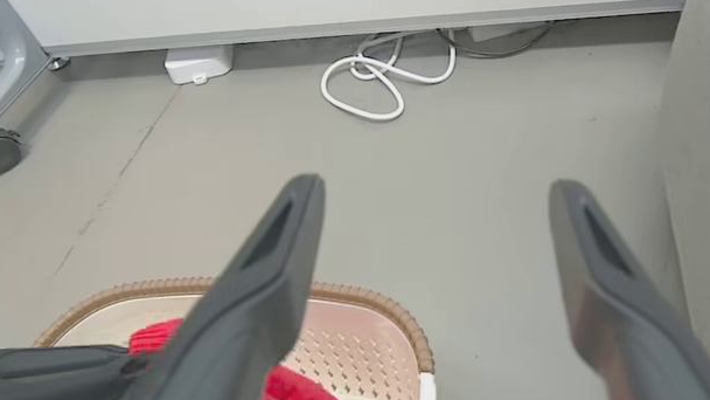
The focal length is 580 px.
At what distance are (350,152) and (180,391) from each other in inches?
25.40

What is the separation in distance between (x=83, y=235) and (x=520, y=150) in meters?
0.524

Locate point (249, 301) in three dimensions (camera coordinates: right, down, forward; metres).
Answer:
(-0.014, 0.014, 0.081)

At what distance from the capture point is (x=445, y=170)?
2.143ft

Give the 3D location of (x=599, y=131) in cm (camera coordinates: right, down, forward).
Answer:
(28.7, -8.0, 63.5)

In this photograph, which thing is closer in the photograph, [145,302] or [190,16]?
[145,302]

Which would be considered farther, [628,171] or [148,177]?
[148,177]

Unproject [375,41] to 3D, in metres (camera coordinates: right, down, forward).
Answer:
(0.029, -0.234, 0.833)

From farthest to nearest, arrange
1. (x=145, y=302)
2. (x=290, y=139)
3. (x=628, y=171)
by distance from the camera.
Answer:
(x=290, y=139), (x=628, y=171), (x=145, y=302)

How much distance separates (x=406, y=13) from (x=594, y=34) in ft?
0.886

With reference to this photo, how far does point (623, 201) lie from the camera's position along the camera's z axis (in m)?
0.565

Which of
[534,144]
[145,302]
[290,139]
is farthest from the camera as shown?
[290,139]

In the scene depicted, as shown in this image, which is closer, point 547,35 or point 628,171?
point 628,171

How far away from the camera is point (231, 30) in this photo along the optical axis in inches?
31.76

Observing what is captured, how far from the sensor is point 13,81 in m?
0.858

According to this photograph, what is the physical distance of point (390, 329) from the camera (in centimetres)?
38.5

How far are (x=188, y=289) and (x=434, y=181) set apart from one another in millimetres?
309

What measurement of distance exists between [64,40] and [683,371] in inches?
38.13

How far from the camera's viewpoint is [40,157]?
0.846m

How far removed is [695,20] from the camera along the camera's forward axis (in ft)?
1.153

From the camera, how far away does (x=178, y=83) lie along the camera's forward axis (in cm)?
89.0

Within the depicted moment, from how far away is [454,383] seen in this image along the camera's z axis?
494mm

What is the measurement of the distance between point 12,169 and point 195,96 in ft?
0.855
